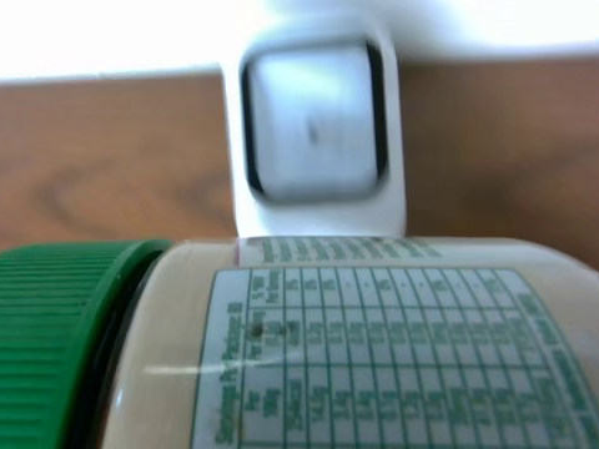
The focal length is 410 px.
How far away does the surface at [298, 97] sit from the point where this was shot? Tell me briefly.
Maybe 0.204 m.

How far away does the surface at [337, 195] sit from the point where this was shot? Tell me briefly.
Maybe 0.207 m.

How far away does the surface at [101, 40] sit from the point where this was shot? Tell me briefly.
Maybe 0.265 m.

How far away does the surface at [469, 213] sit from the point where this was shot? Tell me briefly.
Maybe 0.268 m.

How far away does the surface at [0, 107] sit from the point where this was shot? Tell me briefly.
Maybe 0.303 m.

